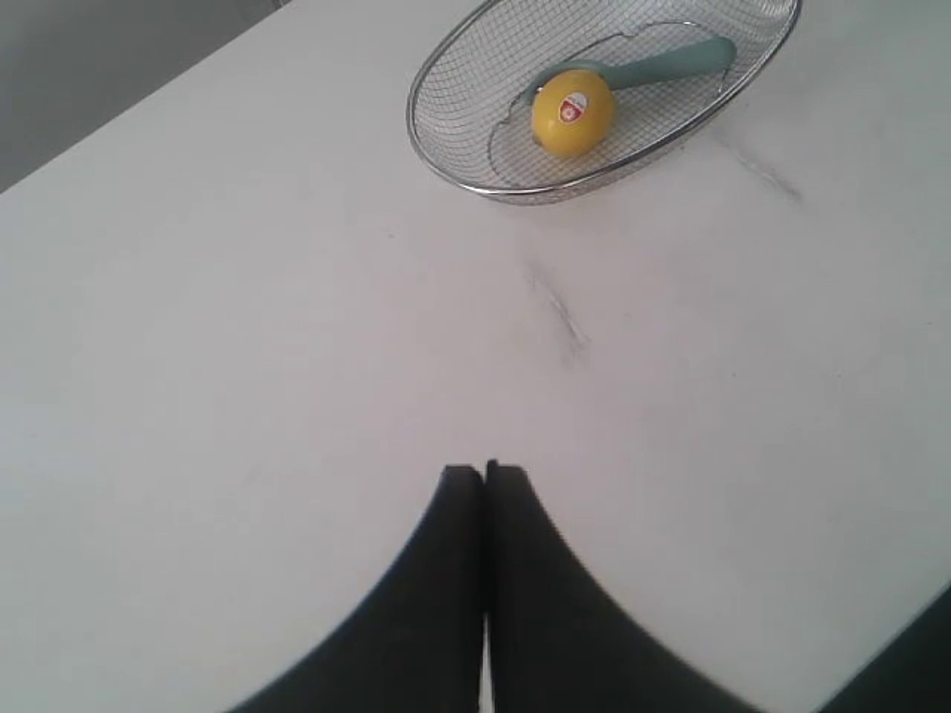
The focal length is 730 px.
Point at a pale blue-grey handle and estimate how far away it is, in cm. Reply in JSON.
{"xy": [711, 55], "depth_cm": 55.0}
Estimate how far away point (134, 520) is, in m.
0.492
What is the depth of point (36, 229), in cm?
67.8
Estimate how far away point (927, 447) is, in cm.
39.8
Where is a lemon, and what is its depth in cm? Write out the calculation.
Pixel: (572, 110)
Opposite edges: (572, 70), (572, 156)
Size in the image = 156 - 70 = 86 px
Physical size ≈ 6.1 cm
Distance from the camera = focal length · physical size / size in the image = 730 · 6.1 / 86 = 51.8 cm
